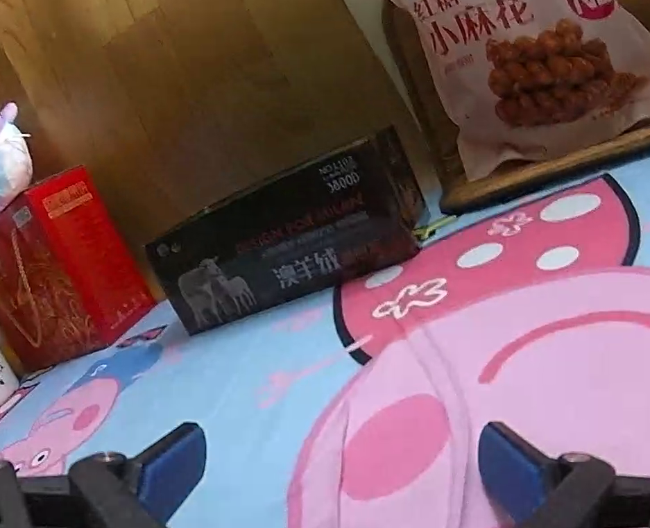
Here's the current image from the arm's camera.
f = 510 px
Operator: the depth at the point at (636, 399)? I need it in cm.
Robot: 14 centimetres
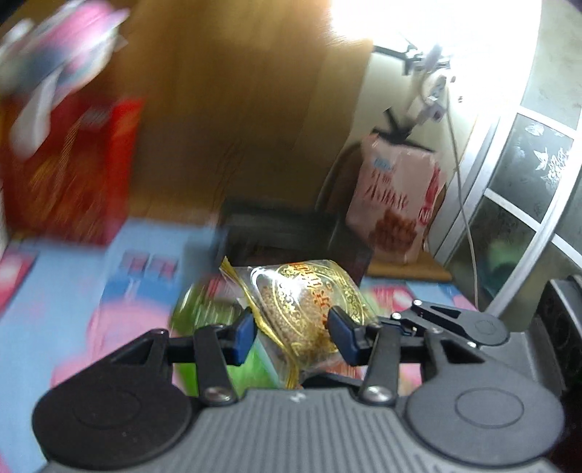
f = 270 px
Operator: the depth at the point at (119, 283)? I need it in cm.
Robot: 26 centimetres
